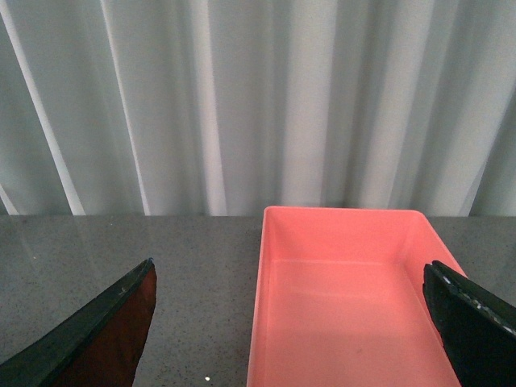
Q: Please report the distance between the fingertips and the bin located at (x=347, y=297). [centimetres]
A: 41.6 centimetres
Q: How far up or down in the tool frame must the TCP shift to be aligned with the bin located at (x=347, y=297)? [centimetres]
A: down 29.8 centimetres
